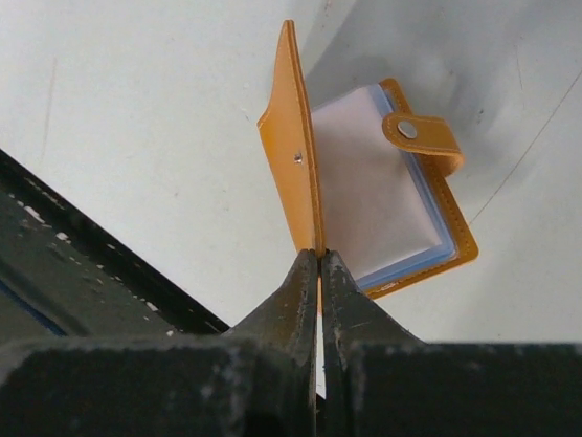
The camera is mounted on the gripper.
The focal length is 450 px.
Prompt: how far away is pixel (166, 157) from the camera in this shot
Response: around 10.9 inches

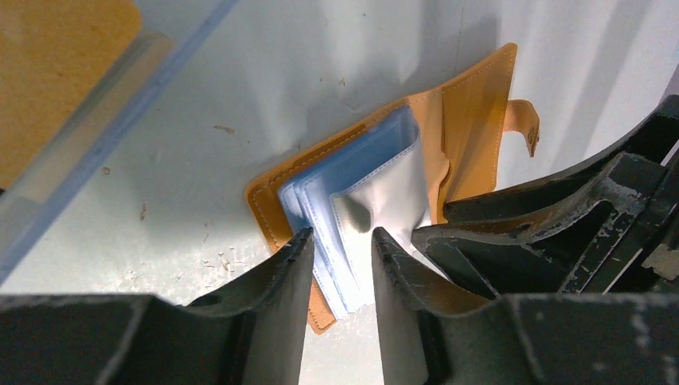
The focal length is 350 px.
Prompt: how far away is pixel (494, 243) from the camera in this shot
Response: around 5.9 inches

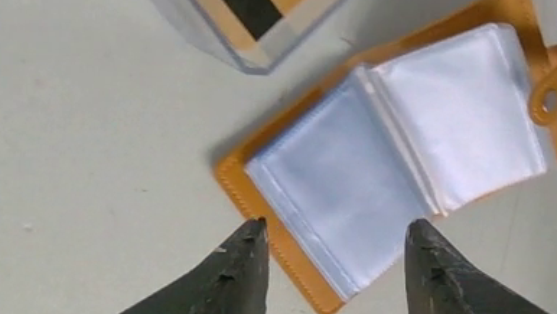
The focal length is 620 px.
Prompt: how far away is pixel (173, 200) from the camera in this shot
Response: around 10.1 inches

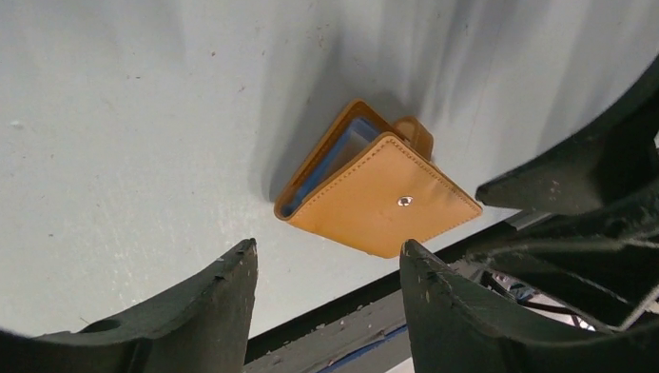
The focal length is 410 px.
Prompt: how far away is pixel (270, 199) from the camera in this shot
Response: around 8.7 inches

